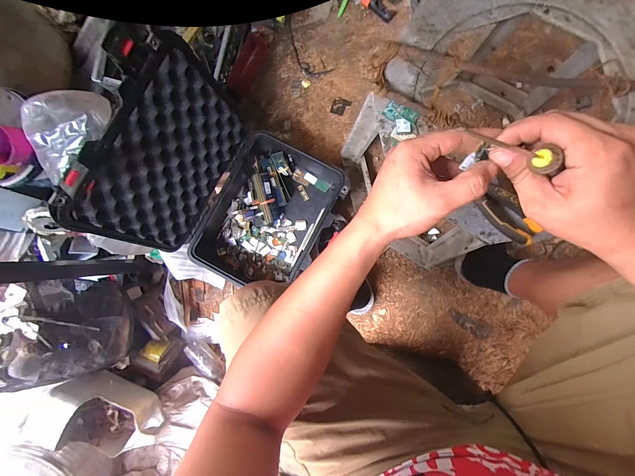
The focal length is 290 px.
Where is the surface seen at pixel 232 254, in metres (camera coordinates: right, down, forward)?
(-0.236, 0.048, 0.799)

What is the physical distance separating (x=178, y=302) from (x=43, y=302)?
275mm

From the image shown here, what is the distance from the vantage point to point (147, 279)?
832 millimetres

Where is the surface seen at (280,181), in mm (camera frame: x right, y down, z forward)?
(-100, -155, 787)

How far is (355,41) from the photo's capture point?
2.687ft

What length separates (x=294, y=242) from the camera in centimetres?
79.1

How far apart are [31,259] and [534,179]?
1.10 m

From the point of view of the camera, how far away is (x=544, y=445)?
1.000 ft

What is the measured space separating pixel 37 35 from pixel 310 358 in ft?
3.65

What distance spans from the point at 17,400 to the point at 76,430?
0.468 feet

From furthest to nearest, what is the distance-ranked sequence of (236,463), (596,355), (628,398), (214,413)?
(596,355), (628,398), (214,413), (236,463)

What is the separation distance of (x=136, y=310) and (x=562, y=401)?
0.84m

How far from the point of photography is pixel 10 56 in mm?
707

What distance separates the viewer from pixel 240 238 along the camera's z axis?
776 mm

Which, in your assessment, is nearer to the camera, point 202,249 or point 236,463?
point 236,463

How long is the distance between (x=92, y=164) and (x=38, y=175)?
0.40m

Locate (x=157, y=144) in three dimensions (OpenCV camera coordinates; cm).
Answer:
(-30.2, -17.6, 54.4)

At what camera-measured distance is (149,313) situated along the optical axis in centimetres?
76.4

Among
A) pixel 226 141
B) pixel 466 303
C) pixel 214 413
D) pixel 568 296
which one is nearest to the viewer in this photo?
pixel 214 413

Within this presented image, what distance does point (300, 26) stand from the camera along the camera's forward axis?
845 mm

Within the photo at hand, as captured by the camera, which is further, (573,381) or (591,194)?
(573,381)

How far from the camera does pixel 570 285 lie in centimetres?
41.6

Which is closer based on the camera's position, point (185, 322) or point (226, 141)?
point (226, 141)
